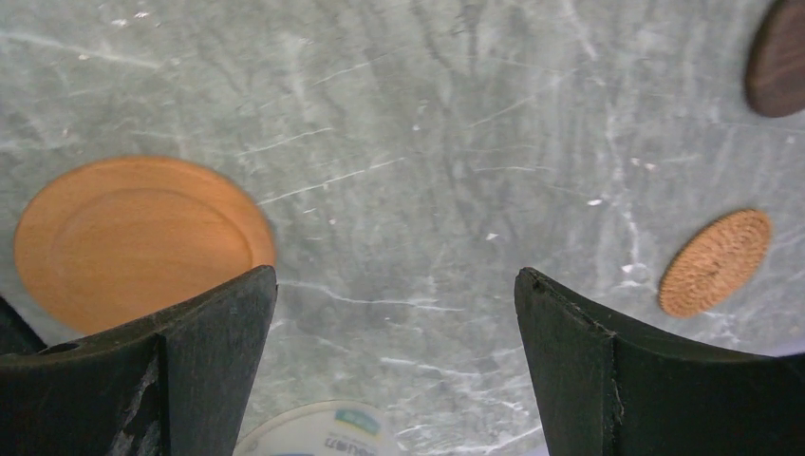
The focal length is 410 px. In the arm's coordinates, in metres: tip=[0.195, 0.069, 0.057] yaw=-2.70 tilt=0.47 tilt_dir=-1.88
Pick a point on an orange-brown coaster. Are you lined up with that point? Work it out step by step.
Orange-brown coaster: pixel (140, 230)
Spot straight below the gripper: (362, 212)
Gap right in the image ≈ -0.088 m
Gap up in the image ≈ 0.011 m (measured parallel to the ground, though from here the point appears below the landing spot)
Image right, in the arm's axes = (cos(yaw), sin(yaw)) = (cos(-2.70), sin(-2.70)) = (-0.904, -0.427)
Image up, in the arm's axes = (-sin(yaw), cos(yaw)) = (0.427, -0.904)
Move = gap right × image right + gap up × image up = -0.088 × (-0.904, -0.427) + 0.011 × (0.427, -0.904) = (0.084, 0.028) m
Goal = tip + move = (0.195, 0.069) + (0.084, 0.028) = (0.279, 0.097) m
Length of the move = √(0.084² + 0.028²) = 0.089 m
Lined up (within 0.02 m)? 0.089 ≥ 0.02, so no
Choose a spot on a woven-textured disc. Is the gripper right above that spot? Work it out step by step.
Woven-textured disc: pixel (720, 258)
Spot straight below the gripper: (362, 212)
Gap right in the image ≈ 0.265 m
Gap up in the image ≈ -0.085 m
Image right, in the arm's axes = (cos(yaw), sin(yaw)) = (cos(-2.70), sin(-2.70)) = (-0.904, -0.427)
Image up, in the arm's axes = (-sin(yaw), cos(yaw)) = (0.427, -0.904)
Move = gap right × image right + gap up × image up = 0.265 × (-0.904, -0.427) + (-0.085) × (0.427, -0.904) = (-0.276, -0.036) m
Goal = tip + move = (0.195, 0.069) + (-0.276, -0.036) = (-0.081, 0.033) m
Length of the move = √((-0.276)² + (-0.036)²) = 0.278 m
Lined up (within 0.02 m)? 0.278 ≥ 0.02, so no
